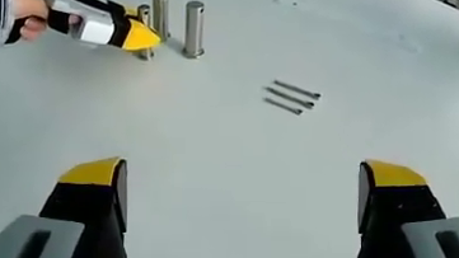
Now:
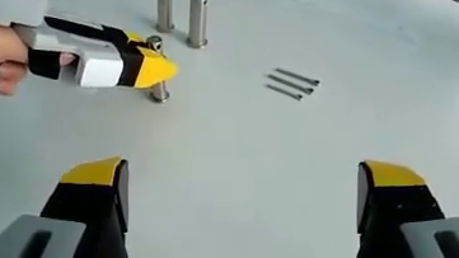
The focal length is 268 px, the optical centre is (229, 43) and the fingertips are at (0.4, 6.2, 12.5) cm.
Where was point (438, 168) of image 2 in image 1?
[439, 178]
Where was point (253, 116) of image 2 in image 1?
[250, 130]
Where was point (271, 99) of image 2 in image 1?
[270, 113]
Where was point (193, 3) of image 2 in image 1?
[190, 11]
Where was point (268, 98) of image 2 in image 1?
[267, 112]
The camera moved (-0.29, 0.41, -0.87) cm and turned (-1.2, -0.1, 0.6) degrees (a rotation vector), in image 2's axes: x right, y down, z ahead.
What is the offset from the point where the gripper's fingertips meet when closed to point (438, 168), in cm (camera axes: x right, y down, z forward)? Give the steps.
Match in image 1: (439, 178)
Lens distortion: too large to triangulate
Depth ~ 18.2 cm
Right of the camera ~ 20.6 cm
Down from the camera ~ 12.3 cm
Offset = (right, down, depth) - fingertips = (20.6, 12.3, 18.2) - (0.4, 6.2, 12.5) = (20.2, 6.1, 5.7) cm
Is that point where the fingertips would close? no
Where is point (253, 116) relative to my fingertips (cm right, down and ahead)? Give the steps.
Match in image 1: (250, 130)
Lens distortion: small
Corrected for the turn = (250, 130) rotated by (1.2, 0.1, -0.6) degrees = (251, 124)
Disparity in y = 124 - 116 = 8 px, too small to triangulate
Depth ~ 23.8 cm
Right of the camera = (x - centre x) * depth / focal length = (253 - 229) * 23.8 / 268 = 2.1 cm
Down from the camera = (y - centre y) * depth / focal length = (116 - 43) * 23.8 / 268 = 6.5 cm
Offset = (right, down, depth) - fingertips = (2.1, 6.5, 23.8) - (0.4, 6.2, 12.5) = (1.7, 0.3, 11.3) cm
Is that point where the fingertips would close? no
